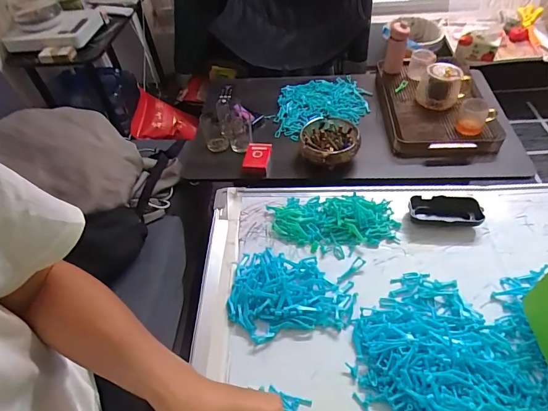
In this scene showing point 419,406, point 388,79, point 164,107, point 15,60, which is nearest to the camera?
point 419,406

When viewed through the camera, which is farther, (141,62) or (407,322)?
(141,62)

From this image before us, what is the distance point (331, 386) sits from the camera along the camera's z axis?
44.5 centimetres

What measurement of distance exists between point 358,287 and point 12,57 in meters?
1.329

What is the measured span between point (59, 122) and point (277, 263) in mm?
737

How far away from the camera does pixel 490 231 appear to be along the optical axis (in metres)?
0.582

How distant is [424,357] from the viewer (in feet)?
1.432

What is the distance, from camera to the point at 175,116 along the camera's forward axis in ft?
5.059

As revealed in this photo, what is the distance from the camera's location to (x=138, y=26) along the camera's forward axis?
5.816 feet

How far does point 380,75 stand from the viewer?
3.551ft

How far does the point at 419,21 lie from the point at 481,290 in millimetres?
1420

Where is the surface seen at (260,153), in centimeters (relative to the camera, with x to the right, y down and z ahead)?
(-3.3, -12.5, 89.6)

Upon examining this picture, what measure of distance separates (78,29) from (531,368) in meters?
1.496

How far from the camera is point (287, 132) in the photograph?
995 mm

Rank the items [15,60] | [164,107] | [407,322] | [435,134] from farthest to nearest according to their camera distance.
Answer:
[164,107], [15,60], [435,134], [407,322]

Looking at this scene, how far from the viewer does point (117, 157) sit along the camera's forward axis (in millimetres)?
895

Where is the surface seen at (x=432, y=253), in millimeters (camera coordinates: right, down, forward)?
(236, 71, 556)

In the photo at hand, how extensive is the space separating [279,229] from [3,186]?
373 mm

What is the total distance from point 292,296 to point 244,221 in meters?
0.174

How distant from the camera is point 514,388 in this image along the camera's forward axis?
0.417 metres

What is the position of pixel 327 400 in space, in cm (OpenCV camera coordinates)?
(6.3, 22.7, 43.4)

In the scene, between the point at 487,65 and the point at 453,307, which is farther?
the point at 487,65

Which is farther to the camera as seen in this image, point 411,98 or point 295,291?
point 411,98
